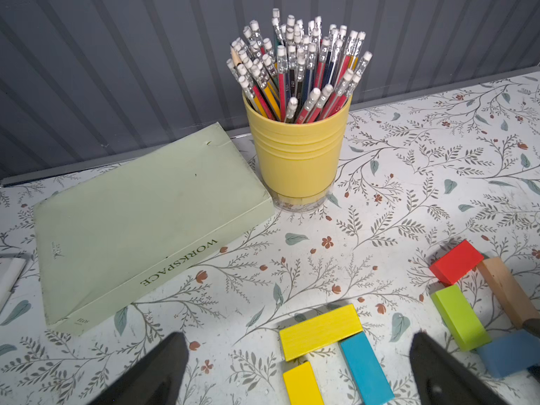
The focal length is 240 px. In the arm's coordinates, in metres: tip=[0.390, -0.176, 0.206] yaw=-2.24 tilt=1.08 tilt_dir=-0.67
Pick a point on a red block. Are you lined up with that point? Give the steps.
Red block: pixel (462, 259)
Where the gripper would land if lowered straight down: (297, 368)
Gap right in the image: about 0.208 m
Gap up in the image: about 0.107 m
Image right, in the arm's axes = (cos(yaw), sin(yaw)) = (cos(-2.24), sin(-2.24)) = (-0.620, -0.784)
Image up, in the arm's axes = (-sin(yaw), cos(yaw)) = (0.784, -0.620)
Move = gap right * image right + gap up * image up = 0.208 * (-0.620, -0.784) + 0.107 * (0.784, -0.620) = (-0.045, -0.229) m
Goal = tip + move = (0.390, -0.176) + (-0.045, -0.229) = (0.345, -0.405) m
Distance to move = sqrt((-0.045)^2 + (-0.229)^2) = 0.233 m
Lined up (within 0.02 m)? 0.233 >= 0.02, so no
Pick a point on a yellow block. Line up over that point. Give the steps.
Yellow block: pixel (336, 325)
Where the gripper would land if lowered straight down: (297, 368)
Gap right in the image: about 0.043 m
Gap up in the image: about 0.038 m
Image right, in the arm's axes = (cos(yaw), sin(yaw)) = (cos(-2.24), sin(-2.24)) = (-0.620, -0.784)
Image up, in the arm's axes = (-sin(yaw), cos(yaw)) = (0.784, -0.620)
Move = gap right * image right + gap up * image up = 0.043 * (-0.620, -0.784) + 0.038 * (0.784, -0.620) = (0.003, -0.057) m
Goal = tip + move = (0.390, -0.176) + (0.003, -0.057) = (0.393, -0.233) m
Distance to move = sqrt(0.003^2 + (-0.057)^2) = 0.057 m
Lined up to begin with (within 0.02 m)? 0.057 >= 0.02, so no
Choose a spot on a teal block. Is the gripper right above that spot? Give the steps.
Teal block: pixel (375, 390)
Where the gripper would land if lowered straight down: (297, 368)
Gap right in the image: about 0.077 m
Gap up in the image: about -0.018 m
Image right, in the arm's axes = (cos(yaw), sin(yaw)) = (cos(-2.24), sin(-2.24)) = (-0.620, -0.784)
Image up, in the arm's axes = (-sin(yaw), cos(yaw)) = (0.784, -0.620)
Move = gap right * image right + gap up * image up = 0.077 * (-0.620, -0.784) + (-0.018) * (0.784, -0.620) = (-0.062, -0.049) m
Goal = tip + move = (0.390, -0.176) + (-0.062, -0.049) = (0.328, -0.225) m
Distance to move = sqrt((-0.062)^2 + (-0.049)^2) = 0.079 m
Lined up (within 0.02 m)? 0.079 >= 0.02, so no
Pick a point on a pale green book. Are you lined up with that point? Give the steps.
Pale green book: pixel (130, 227)
Where the gripper would land if lowered straight down: (297, 368)
Gap right in the image: about -0.212 m
Gap up in the image: about 0.141 m
Image right, in the arm's axes = (cos(yaw), sin(yaw)) = (cos(-2.24), sin(-2.24)) = (-0.620, -0.784)
Image up, in the arm's axes = (-sin(yaw), cos(yaw)) = (0.784, -0.620)
Move = gap right * image right + gap up * image up = -0.212 * (-0.620, -0.784) + 0.141 * (0.784, -0.620) = (0.242, 0.079) m
Goal = tip + move = (0.390, -0.176) + (0.242, 0.079) = (0.632, -0.097) m
Distance to move = sqrt(0.242^2 + 0.079^2) = 0.255 m
Lined up (within 0.02 m)? 0.255 >= 0.02, so no
